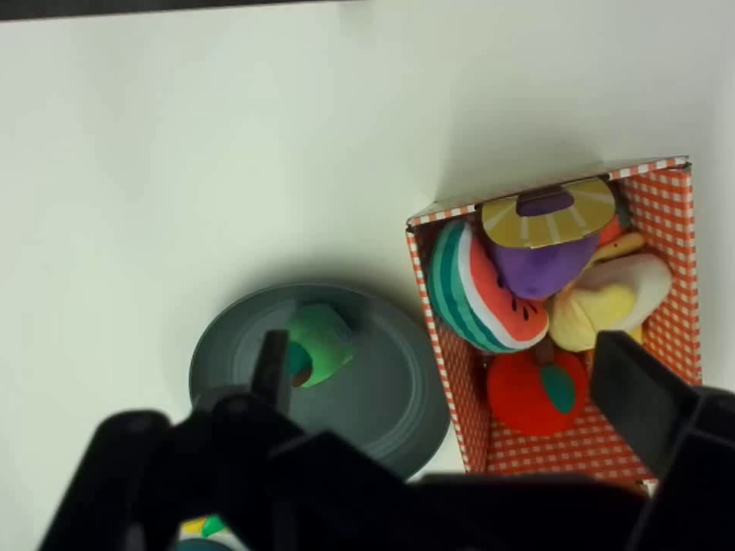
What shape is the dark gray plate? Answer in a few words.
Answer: Round, like a circle
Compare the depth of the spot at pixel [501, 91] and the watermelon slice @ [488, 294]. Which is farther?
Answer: spot at pixel [501, 91]
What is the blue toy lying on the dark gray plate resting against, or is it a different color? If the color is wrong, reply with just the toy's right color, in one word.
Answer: Green
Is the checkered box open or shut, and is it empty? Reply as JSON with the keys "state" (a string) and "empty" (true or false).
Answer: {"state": "open", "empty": false}
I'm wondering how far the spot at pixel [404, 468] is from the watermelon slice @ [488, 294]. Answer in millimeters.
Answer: 268
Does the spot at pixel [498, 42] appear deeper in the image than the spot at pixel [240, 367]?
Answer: no
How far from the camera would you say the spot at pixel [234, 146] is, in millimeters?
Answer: 476
